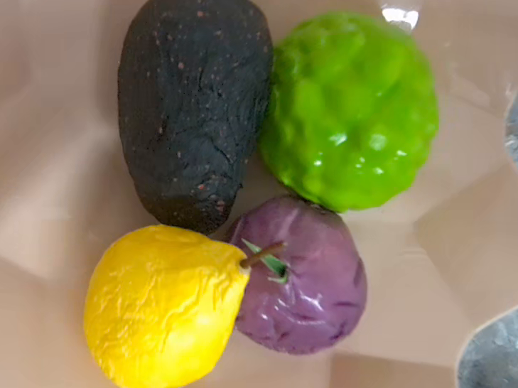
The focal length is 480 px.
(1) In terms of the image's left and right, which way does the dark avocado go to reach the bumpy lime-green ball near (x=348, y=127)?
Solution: right
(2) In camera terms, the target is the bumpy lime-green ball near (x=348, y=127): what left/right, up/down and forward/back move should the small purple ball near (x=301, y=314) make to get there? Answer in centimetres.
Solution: 1.5 right, 6.0 up and 0.5 back
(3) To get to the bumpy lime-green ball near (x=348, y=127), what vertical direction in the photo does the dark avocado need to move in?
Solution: down
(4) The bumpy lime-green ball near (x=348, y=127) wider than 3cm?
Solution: yes
